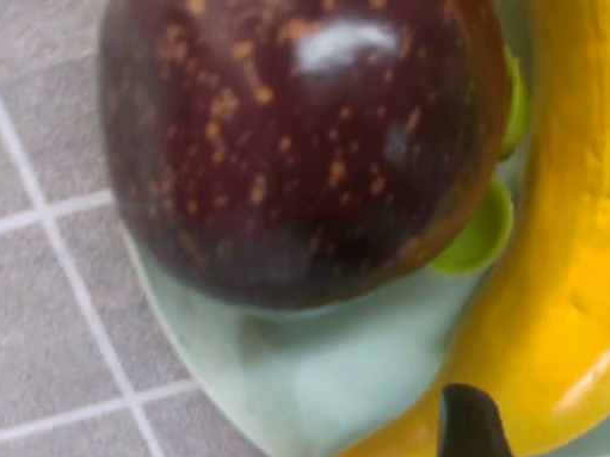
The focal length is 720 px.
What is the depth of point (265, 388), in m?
0.163
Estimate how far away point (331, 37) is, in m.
0.086
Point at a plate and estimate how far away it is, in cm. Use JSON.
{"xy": [306, 382], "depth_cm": 16.7}
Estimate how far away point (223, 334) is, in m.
0.155
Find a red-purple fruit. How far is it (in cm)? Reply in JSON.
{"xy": [303, 148], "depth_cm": 9.0}
